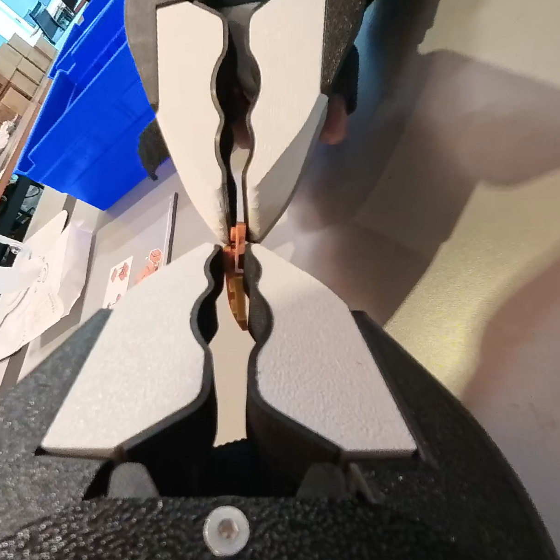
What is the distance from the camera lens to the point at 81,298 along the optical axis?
14.51 inches

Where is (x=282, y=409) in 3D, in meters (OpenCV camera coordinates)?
(0.000, 0.024, 0.070)

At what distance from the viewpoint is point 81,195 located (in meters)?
0.400

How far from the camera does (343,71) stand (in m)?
0.167

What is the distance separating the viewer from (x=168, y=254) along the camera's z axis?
30.1 cm

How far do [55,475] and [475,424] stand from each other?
73mm

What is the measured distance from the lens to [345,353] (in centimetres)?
8.4

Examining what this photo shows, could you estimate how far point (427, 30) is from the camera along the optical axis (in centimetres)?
23.8

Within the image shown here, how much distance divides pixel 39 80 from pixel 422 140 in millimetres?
2989

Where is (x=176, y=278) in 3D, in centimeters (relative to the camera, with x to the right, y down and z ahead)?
(-3.0, -0.1, 10.2)

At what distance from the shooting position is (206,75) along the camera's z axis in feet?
0.434

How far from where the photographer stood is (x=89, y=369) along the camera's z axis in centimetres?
7.2

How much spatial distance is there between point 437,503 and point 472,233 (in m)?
0.136

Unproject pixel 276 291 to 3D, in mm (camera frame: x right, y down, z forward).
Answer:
(-2, 3, 101)

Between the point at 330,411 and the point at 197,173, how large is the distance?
0.096 metres

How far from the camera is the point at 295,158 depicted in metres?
0.131

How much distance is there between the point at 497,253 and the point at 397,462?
0.125 meters

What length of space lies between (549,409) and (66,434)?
0.143 m
